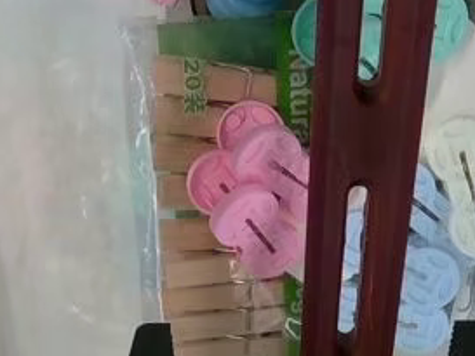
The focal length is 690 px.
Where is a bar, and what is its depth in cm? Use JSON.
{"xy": [347, 118], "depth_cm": 10.6}
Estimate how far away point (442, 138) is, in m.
0.236
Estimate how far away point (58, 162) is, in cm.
27.9
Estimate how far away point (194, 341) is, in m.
0.276
